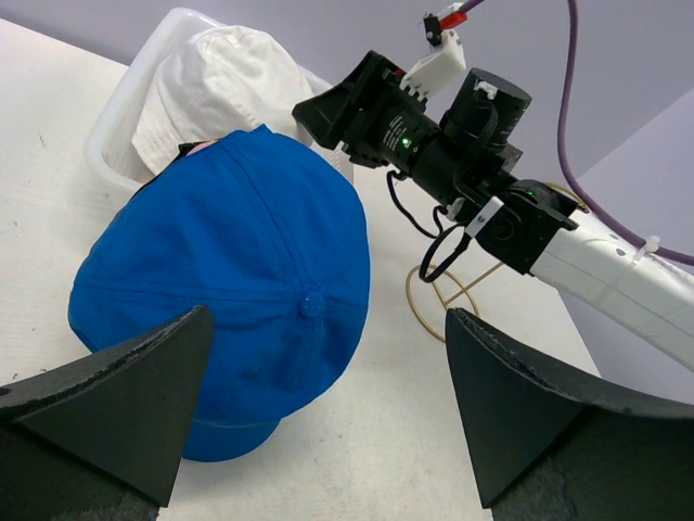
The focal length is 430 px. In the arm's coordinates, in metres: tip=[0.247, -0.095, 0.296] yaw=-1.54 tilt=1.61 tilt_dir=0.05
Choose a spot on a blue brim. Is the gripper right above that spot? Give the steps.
Blue brim: at (210, 442)
Going straight down, the gripper lands at: (156, 491)
Offset right in the image ~ 0.026 m
Offset up in the image ~ 0.032 m
Image right, in the arm's axes = (cos(yaw), sin(yaw)) = (cos(-1.54), sin(-1.54)) = (0.031, -1.000)
Image up, in the arm's axes = (-sin(yaw), cos(yaw)) = (1.000, 0.031)
Move = offset right * image right + offset up * image up = 0.026 * (0.031, -1.000) + 0.032 * (1.000, 0.031) = (0.033, -0.025) m
Goal = tip + move = (0.247, -0.095) + (0.033, -0.025) = (0.280, -0.120) m
Length of the move = sqrt(0.033**2 + (-0.025)**2) = 0.041 m
Lined up (within 0.02 m)? 0.041 >= 0.02, so no
